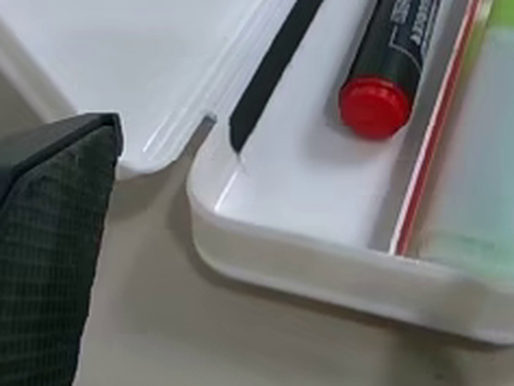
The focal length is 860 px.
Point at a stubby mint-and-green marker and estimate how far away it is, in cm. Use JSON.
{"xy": [512, 116], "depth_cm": 21.1}
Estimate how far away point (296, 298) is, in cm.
18.7
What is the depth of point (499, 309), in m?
0.167
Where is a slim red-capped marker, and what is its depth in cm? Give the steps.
Pixel: (400, 11)
Opposite edges: (378, 1), (434, 20)
Size in pixels = sqrt((434 - 378)**2 + (20 - 1)**2) = 59 px
Physical size ~ 1.6 cm
Distance from the camera = focal length * physical size / size in pixels = 860 * 1.6 / 59 = 23.3 cm
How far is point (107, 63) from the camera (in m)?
0.185
